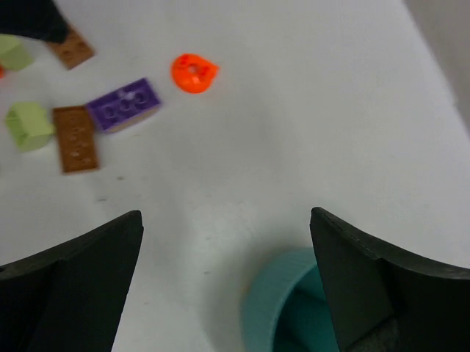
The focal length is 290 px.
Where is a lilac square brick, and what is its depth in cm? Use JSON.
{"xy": [134, 102], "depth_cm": 28.2}
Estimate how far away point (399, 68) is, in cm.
42.8
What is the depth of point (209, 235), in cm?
30.5
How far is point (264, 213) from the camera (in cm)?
32.8
